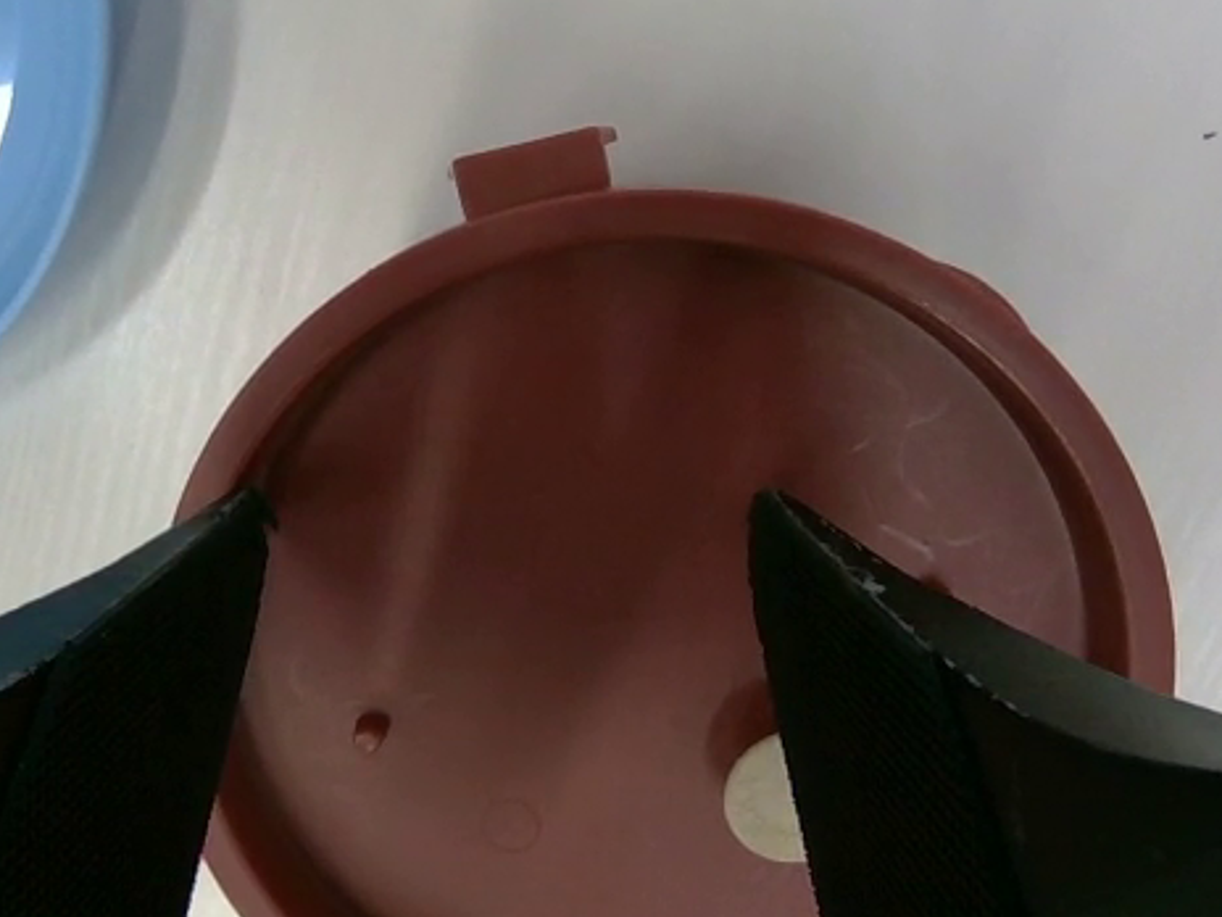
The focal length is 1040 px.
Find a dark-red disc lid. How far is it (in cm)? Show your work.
Location: (514, 441)
Opposite edges: (245, 915), (979, 282)
Span in pixels = √((979 − 245)² + (915 − 282)²) = 969 px
Actual span ≈ 14.9 cm
Depth = focal length × actual span / span in pixels = 1040 × 14.9 / 969 = 16.0 cm
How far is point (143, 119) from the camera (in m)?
0.232
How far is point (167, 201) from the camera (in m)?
0.235
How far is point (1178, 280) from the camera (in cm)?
22.6
